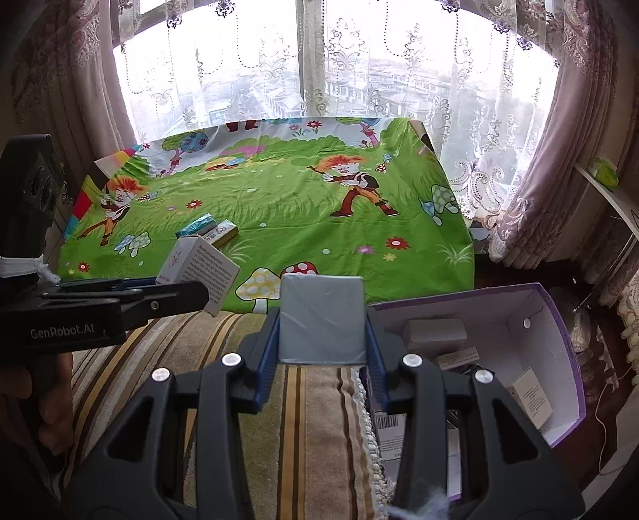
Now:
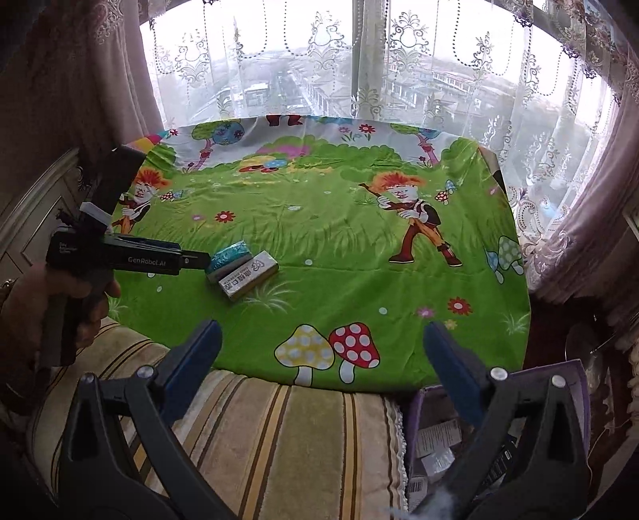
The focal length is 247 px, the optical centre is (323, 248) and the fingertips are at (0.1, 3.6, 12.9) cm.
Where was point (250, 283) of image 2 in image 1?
[215, 243]
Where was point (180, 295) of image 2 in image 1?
[159, 265]
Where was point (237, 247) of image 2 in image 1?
[204, 219]
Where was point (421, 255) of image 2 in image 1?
[360, 210]
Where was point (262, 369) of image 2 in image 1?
[226, 305]
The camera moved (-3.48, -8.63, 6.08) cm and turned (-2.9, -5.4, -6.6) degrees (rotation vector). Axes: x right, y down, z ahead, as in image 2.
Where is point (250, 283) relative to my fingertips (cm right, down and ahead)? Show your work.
Match in image 1: (215, 243)
Lens distortion: small
With the camera's turn undone = (215, 243) rotated by (2.9, 5.4, 6.6) degrees = (243, 220)
Parallax in y = 220 − 283 = -63 px
Pixels from centre = 220 − 248 = -28 px
Depth = (focal length × move down − pixels from centre × move ahead) / parallax = (247 × (-8.63) − (-28) × 6.08) / (-63) = (-2131.61 − (-170.24)) / (-63) = -1961.37 / (-63) = 31.1 cm
Right of the camera ≈ -9.5 cm
Down from the camera ≈ 4.6 cm
From the fingertips = (right, down, depth) − fingertips = (-9.5, 4.6, 31.1) − (0.1, 3.6, 12.9) = (-9.6, 1.0, 18.2) cm
Is that point where the fingertips would close? no
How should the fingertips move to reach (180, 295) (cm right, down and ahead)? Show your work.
Match in image 1: (159, 265)
Lens distortion: too large to triangulate
Depth by eye ≈ 30.0 cm
Right of the camera ≈ -20.1 cm
Down from the camera ≈ 6.6 cm
From the fingertips = (right, down, depth) − fingertips = (-20.1, 6.6, 30.0) − (0.1, 3.6, 12.9) = (-20.2, 3.0, 17.1) cm
Is that point where the fingertips would close? no
